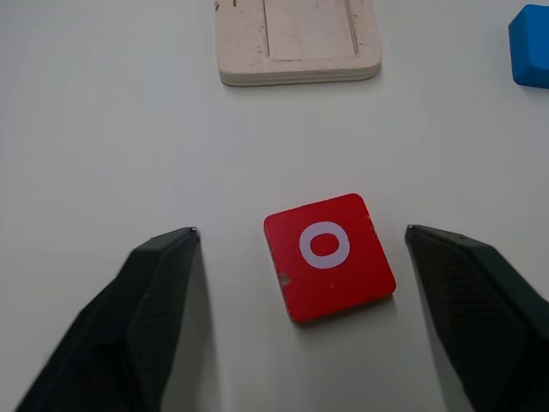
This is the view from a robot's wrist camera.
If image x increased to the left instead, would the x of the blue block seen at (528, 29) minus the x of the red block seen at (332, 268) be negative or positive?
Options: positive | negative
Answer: negative
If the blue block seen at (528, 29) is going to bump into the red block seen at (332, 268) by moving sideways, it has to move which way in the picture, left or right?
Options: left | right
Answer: left
